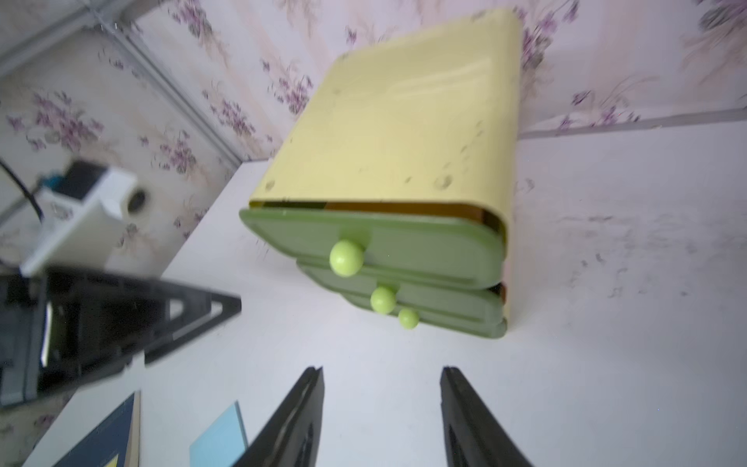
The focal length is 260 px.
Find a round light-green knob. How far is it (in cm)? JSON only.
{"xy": [346, 255], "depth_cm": 17.9}
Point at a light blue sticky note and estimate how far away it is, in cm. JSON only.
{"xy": [219, 446], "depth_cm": 34.1}
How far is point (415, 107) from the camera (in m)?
0.188
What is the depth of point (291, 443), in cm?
7.2
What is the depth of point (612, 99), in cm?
39.6
